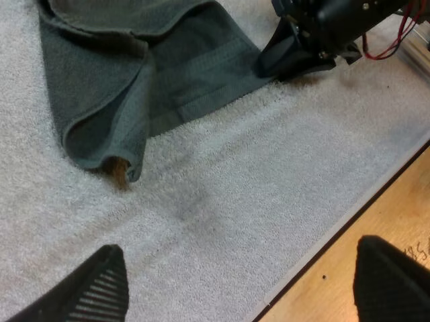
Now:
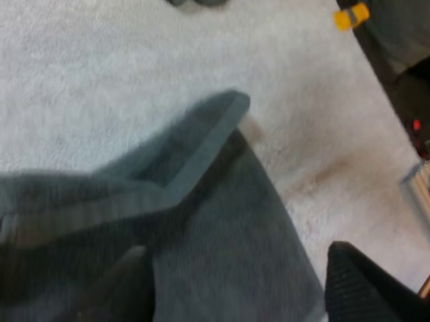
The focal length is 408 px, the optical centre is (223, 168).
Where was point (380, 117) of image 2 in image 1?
out of view
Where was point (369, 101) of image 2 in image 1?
out of view
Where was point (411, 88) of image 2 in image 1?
out of view
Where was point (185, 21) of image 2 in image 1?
out of view
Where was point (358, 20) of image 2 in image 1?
out of view
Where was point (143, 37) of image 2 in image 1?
out of view
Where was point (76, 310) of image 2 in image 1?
on the gripper
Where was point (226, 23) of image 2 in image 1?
out of view
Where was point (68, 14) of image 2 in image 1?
out of view
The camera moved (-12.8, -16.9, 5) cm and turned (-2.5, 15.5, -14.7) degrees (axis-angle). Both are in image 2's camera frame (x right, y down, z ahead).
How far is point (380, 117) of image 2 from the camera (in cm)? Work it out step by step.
Same point in image 1: out of view, so can't triangulate
Depth by eye ≈ 58.0 cm
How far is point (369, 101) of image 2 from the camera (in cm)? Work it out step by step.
Same point in image 1: out of view, so can't triangulate
Depth by eye ≈ 57.5 cm
